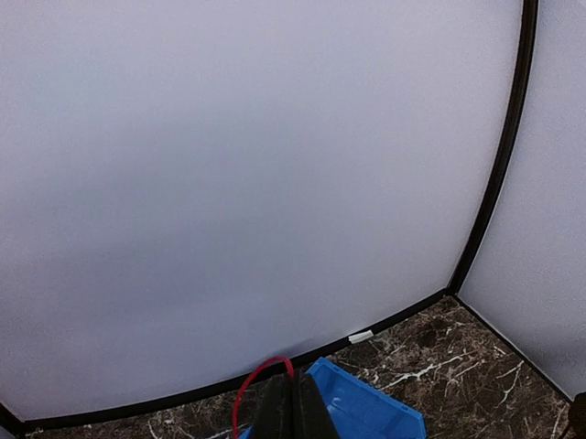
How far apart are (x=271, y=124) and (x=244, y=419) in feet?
1.65

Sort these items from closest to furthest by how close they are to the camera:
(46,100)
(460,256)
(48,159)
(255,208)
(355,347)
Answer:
1. (46,100)
2. (48,159)
3. (255,208)
4. (355,347)
5. (460,256)

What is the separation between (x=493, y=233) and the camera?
2.379 feet

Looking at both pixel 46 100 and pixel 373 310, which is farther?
pixel 373 310

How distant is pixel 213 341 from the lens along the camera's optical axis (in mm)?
510

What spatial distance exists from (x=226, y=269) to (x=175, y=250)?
8.5 centimetres

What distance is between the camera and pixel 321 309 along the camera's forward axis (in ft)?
1.98

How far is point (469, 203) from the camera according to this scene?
2.251ft

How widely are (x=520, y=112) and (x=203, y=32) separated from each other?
719 millimetres

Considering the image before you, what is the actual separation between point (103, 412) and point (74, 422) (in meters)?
0.07

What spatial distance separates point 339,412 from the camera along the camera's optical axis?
20.20 inches

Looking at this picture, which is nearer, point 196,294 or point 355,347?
point 196,294

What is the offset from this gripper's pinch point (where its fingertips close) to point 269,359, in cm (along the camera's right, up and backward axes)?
(-3.3, -22.2, -48.9)

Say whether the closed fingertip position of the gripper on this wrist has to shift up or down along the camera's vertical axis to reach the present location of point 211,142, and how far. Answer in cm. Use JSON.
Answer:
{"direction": "up", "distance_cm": 14.5}

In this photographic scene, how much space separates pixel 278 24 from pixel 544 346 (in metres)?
0.93

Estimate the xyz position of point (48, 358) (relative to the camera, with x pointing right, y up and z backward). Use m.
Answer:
(-0.381, -0.223, -0.373)

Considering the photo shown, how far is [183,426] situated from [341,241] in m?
0.45

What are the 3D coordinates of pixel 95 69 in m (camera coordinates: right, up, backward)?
(-0.190, 0.152, -0.249)

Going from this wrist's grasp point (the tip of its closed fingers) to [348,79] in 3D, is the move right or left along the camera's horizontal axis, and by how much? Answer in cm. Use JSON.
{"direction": "right", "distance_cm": 8.1}

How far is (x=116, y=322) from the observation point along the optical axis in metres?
0.40

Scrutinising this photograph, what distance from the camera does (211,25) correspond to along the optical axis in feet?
0.92

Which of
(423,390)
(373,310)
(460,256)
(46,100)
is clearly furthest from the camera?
(460,256)

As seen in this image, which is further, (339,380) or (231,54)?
(339,380)

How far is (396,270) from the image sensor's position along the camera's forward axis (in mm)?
660

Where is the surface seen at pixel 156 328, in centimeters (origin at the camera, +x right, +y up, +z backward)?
(-20.1, -16.8, -44.2)

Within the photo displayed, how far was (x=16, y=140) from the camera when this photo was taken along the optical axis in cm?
23.8

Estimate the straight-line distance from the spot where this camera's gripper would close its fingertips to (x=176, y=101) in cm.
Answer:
30.5
